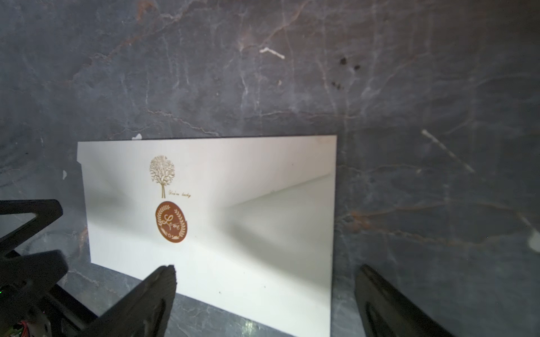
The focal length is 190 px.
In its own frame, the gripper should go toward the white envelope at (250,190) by 10 mm left and 26 mm up.
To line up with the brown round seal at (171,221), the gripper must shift left.
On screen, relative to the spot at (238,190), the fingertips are lower.
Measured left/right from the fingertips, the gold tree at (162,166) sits 76 mm left.
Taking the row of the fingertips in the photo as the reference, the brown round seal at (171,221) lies above it.
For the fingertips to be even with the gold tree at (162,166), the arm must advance 61 mm.
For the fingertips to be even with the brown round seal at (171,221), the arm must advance 47 mm.
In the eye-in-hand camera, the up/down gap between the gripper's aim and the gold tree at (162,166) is 27 mm up.
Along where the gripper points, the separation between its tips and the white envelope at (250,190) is 34 mm.
